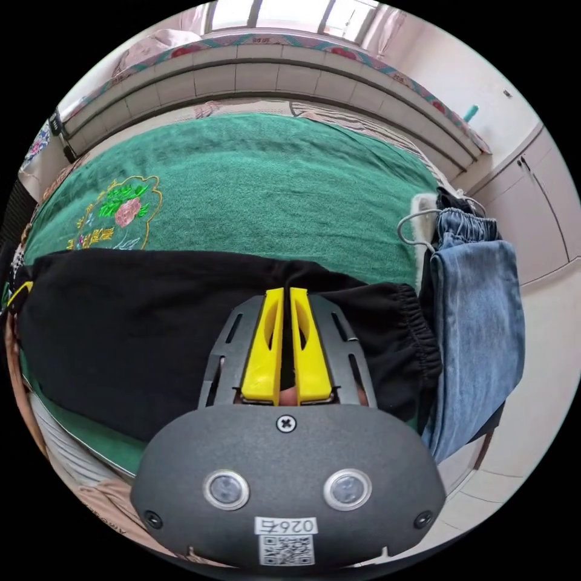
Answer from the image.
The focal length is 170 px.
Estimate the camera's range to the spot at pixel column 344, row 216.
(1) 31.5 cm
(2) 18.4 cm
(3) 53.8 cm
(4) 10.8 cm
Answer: (1)
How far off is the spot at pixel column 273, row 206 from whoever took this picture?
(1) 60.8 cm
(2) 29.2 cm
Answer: (2)
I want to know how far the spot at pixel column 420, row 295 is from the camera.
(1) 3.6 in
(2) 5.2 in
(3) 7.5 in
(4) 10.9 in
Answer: (4)
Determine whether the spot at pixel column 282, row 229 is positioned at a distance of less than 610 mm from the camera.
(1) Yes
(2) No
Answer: (1)
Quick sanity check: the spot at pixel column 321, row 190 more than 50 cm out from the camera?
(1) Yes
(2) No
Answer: (2)
